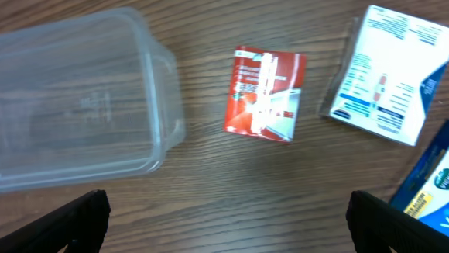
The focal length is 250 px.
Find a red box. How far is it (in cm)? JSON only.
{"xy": [269, 71], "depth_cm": 24.6}
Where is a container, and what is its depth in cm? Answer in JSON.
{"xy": [81, 113], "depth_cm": 31.4}
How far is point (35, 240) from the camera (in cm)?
6.1
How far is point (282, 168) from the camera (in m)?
0.28
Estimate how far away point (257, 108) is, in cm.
24.8
